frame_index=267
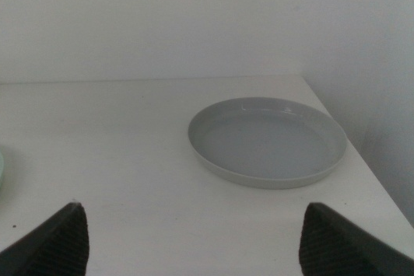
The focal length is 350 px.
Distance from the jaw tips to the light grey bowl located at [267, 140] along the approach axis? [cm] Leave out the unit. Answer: 30.9
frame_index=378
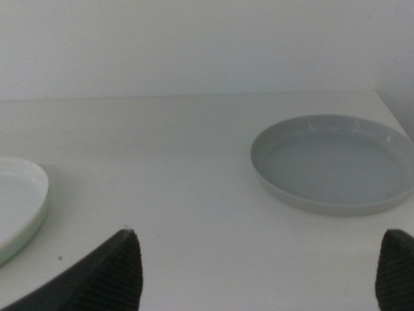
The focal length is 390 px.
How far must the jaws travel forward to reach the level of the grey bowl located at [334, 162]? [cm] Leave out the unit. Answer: 31.1
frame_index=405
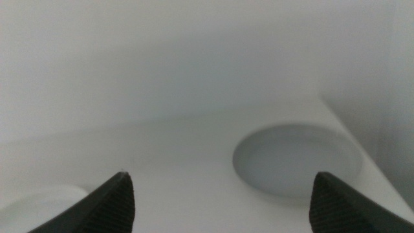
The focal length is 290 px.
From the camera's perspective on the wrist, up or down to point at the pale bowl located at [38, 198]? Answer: down
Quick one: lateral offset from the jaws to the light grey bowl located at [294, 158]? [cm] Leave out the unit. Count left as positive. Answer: -12.3
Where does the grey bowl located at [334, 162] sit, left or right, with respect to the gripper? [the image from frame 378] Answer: right
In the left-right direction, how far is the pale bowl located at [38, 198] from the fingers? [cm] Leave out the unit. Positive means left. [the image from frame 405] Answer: +27.0
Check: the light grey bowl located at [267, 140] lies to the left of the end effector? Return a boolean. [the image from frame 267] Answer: false
